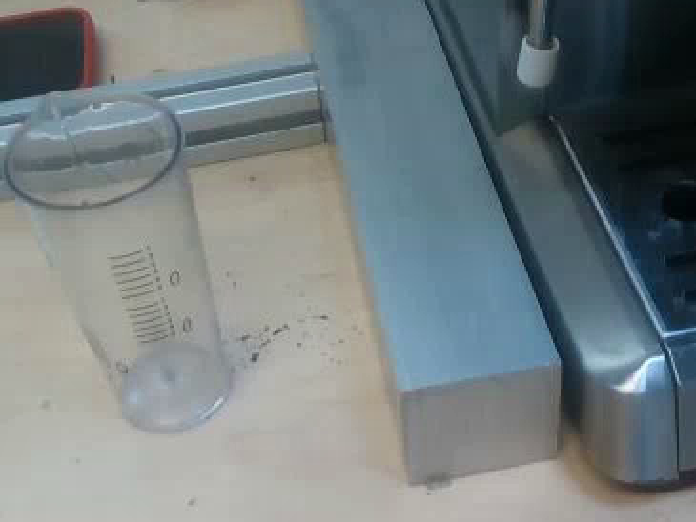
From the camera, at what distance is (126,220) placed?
1.084 ft

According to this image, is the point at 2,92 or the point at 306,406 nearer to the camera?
the point at 306,406

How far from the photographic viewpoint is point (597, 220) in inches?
15.13

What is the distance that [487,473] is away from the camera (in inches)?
15.10

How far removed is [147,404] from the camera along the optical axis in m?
0.398

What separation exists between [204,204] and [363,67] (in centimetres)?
9.0

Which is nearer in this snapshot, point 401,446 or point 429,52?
point 401,446

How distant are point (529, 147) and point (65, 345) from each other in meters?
0.190

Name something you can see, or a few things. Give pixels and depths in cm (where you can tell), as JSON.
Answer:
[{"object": "clear plastic measuring glass", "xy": [128, 273]}, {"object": "thick square aluminium bar", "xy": [414, 168], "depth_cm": 41.8}, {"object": "stainless steel espresso machine", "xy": [614, 378], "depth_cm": 34.1}]

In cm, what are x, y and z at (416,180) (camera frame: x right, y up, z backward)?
(2.5, 2.9, -41.3)

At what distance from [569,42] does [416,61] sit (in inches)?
3.13

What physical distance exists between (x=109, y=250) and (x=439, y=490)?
0.134 metres

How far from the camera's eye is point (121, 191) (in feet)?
1.240

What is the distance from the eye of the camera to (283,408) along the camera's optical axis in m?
0.412

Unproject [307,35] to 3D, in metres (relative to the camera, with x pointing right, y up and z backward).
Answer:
(-0.017, 0.096, -0.496)

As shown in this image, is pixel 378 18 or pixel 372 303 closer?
pixel 372 303

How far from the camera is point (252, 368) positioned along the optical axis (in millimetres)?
427

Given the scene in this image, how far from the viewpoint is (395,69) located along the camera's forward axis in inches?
18.24
